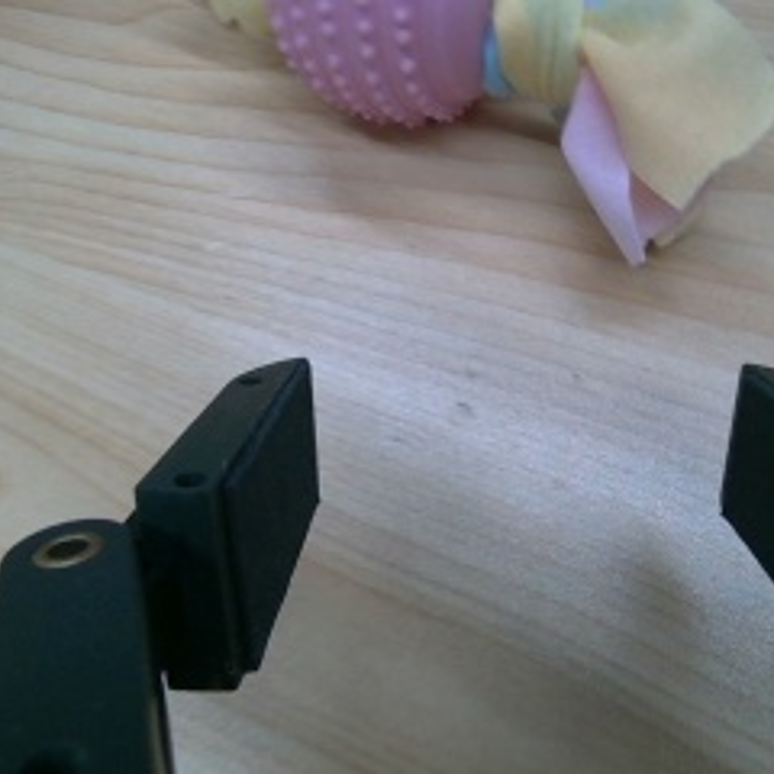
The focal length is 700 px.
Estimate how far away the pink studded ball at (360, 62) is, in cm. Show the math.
Physical size ~ 4.1 cm
Opposite edges: (288, 62), (482, 62)
Apparent size = 482 - 288 = 194 px
Depth = focal length * physical size / apparent size = 700 * 4.1 / 194 = 14.8 cm
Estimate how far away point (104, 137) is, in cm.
16.8
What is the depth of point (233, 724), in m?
0.108
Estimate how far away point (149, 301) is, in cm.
14.5
